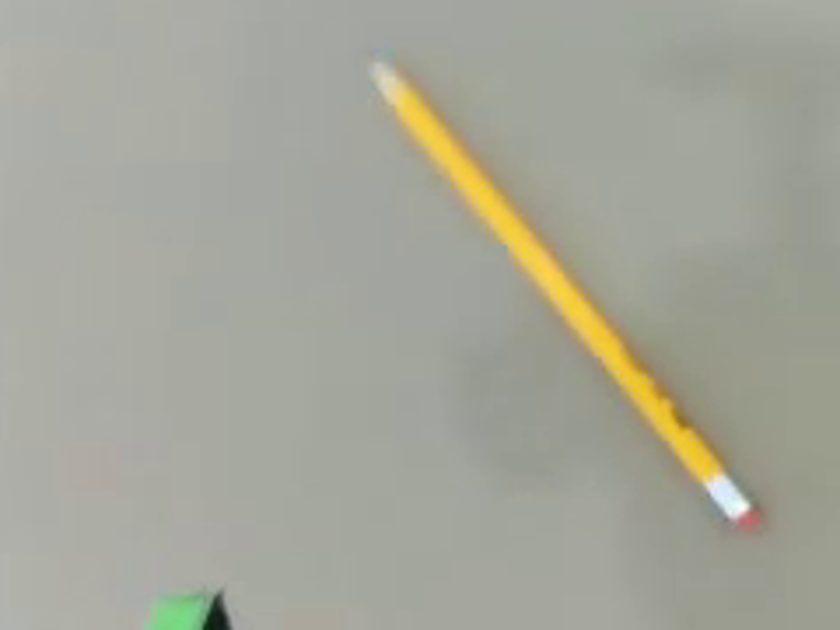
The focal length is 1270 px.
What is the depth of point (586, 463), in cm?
39.0
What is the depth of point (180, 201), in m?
0.421
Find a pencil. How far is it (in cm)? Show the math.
Location: (411, 110)
Endpoints: (374, 63), (755, 529)
Size in the image = √((755 − 374)² + (529 − 63)²) = 602 px
Physical size ≈ 18.7 cm
Depth = focal length × physical size ÷ size in the image = 1270 × 18.7 ÷ 602 = 39.5 cm
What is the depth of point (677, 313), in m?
0.379
